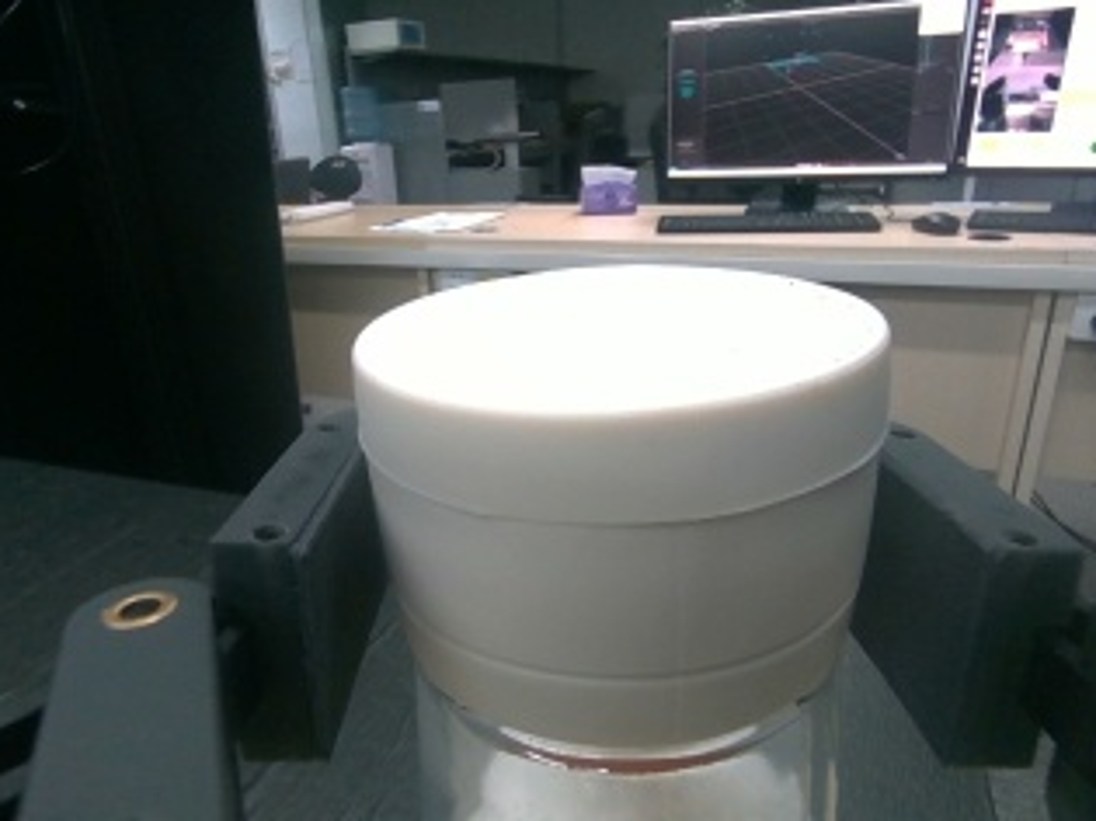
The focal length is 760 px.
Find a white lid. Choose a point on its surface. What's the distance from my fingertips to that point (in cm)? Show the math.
Where the fingertips would meet: pixel (595, 448), depth ≈ 11.2 cm
White lid: pixel (634, 394), depth ≈ 6.3 cm
Forward = object depth − fingertip depth = 6.3 − 11.2 = -4.9 cm
Right of the fingertips ≈ -0.1 cm
Down from the fingertips ≈ -0.7 cm
Straight-line distance = √(forward² + right² + down²) = √((-4.9)² + (-0.1)² + (-0.7)²) = 5.0 cm
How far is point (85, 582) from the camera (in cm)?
27.6
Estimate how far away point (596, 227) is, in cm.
167.4
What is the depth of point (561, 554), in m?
0.07
